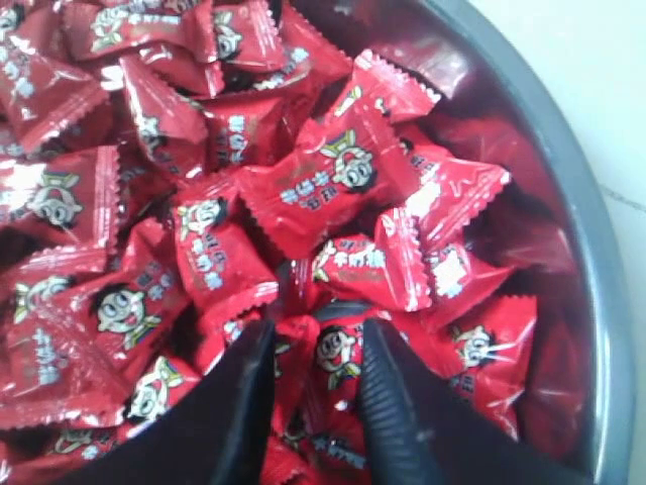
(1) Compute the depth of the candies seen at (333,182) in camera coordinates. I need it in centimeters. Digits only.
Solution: 12.5
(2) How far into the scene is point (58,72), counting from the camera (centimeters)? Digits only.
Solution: 12.9
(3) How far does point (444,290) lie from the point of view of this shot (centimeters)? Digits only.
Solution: 12.9
